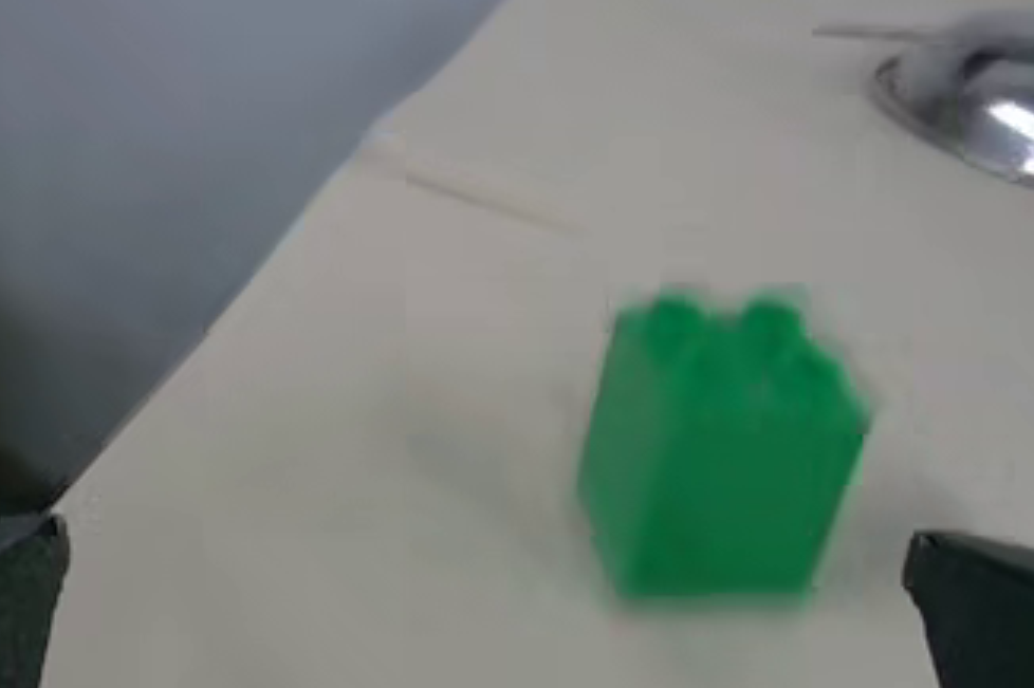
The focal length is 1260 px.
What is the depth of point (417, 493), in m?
0.262
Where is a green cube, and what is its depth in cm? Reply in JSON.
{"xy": [727, 423], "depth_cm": 21.3}
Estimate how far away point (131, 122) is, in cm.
87.3
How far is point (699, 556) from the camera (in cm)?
23.1
